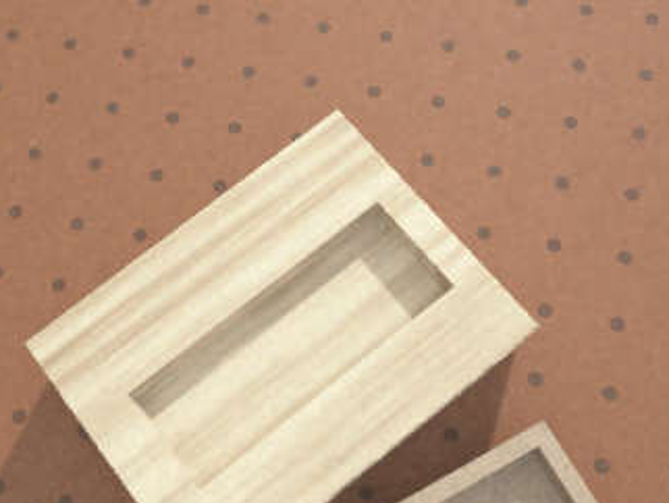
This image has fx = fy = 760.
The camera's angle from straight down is 20 degrees.
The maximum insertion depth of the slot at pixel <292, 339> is 1.1 centimetres.
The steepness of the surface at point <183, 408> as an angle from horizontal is 0 degrees.
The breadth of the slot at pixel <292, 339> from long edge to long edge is 3.8 centimetres.
